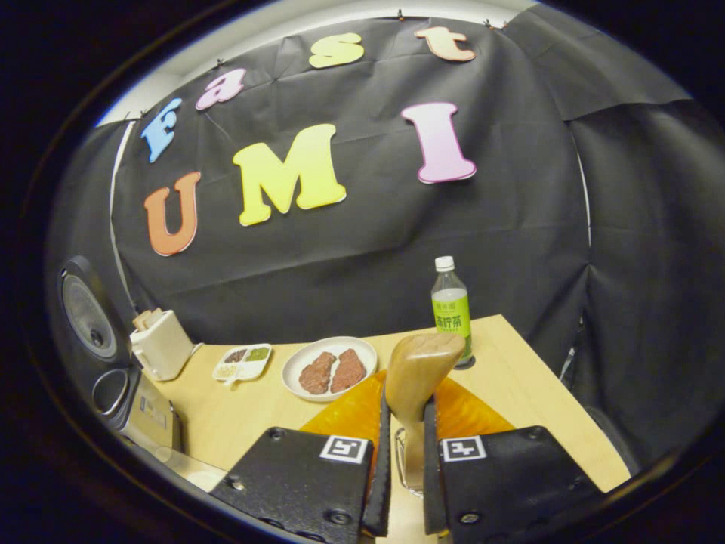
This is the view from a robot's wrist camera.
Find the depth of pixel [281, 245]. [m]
0.710
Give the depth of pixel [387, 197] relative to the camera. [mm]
640
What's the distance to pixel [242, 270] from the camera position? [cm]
72.4
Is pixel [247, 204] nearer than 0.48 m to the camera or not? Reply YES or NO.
NO
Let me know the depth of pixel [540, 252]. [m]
0.573
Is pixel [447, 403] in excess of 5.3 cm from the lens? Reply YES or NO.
YES
